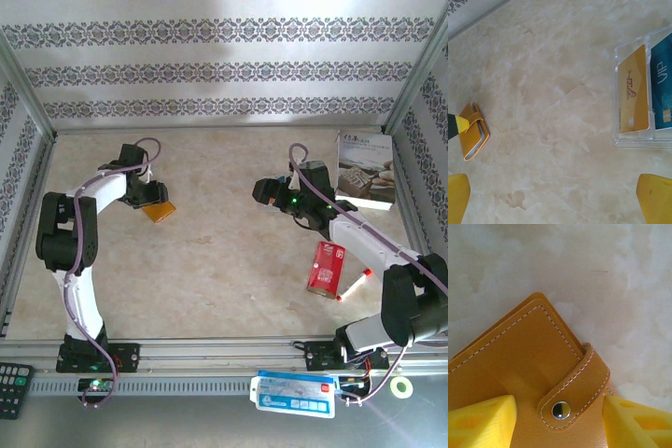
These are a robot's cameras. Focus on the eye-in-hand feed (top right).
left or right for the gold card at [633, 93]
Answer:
The lateral correction needed for the gold card at [633, 93] is to the right.
